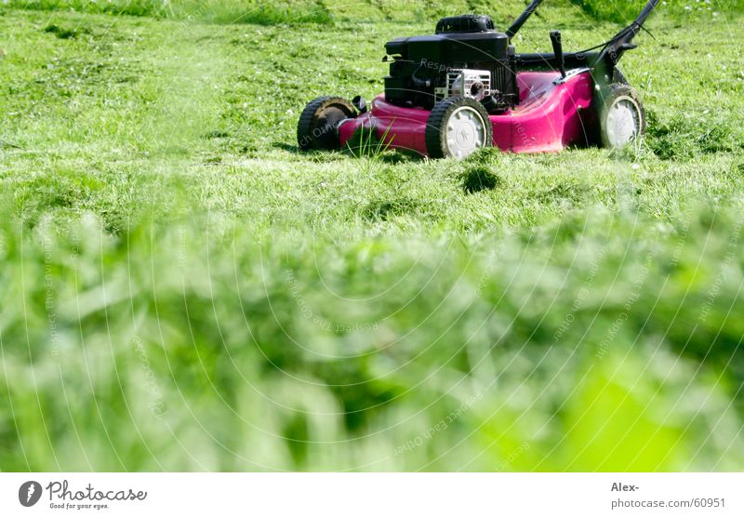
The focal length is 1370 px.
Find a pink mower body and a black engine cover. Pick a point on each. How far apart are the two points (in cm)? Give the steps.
Pink mower body: pixel (511, 129), depth ≈ 379.5 cm
Black engine cover: pixel (447, 56), depth ≈ 375.5 cm
Difference in the image plane ≈ 26.8 cm
Depth difference = 379.5 - 375.5 = 4.0 cm
Straight-line distance = sqrt(difference in the image plane^2 + depth difference^2) = sqrt(26.8^2 + 4.0^2) = 27.1 cm
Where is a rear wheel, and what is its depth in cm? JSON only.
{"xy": [620, 116], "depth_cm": 391.9}
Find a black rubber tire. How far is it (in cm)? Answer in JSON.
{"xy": [442, 121], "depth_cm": 353.8}
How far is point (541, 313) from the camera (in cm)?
181.0
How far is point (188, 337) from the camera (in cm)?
177.0
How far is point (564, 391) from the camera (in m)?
1.733
